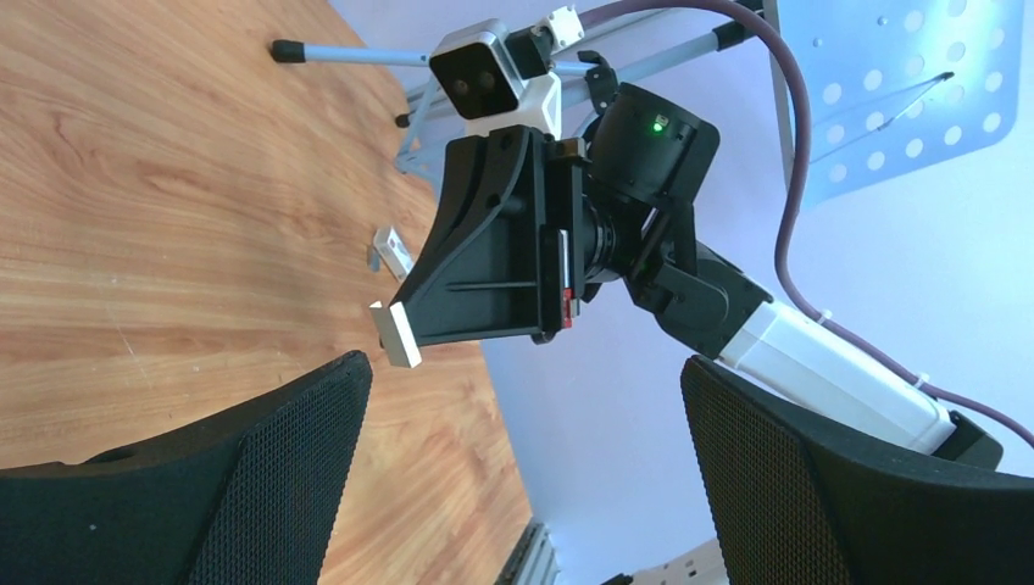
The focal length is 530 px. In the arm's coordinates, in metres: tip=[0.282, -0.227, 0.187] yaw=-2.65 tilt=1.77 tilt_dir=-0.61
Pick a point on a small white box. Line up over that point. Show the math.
Small white box: pixel (389, 246)
Going straight down, the gripper lands at: (23, 546)
Gap right in the picture ≈ 0.011 m
Gap up in the picture ≈ 0.391 m
Picture right, in the arm's axes = (cos(yaw), sin(yaw)) = (cos(-2.65), sin(-2.65)) = (-0.882, -0.472)
Picture up, in the arm's axes = (-sin(yaw), cos(yaw)) = (0.472, -0.882)
Move = gap right × picture right + gap up × picture up = 0.011 × (-0.882, -0.472) + 0.391 × (0.472, -0.882) = (0.175, -0.350) m
Target = tip + move = (0.282, -0.227) + (0.175, -0.350) = (0.457, -0.577) m
Distance to move = √(0.175² + (-0.350)²) = 0.391 m
Lined up to begin with (within 0.02 m)? 0.391 ≥ 0.02, so no
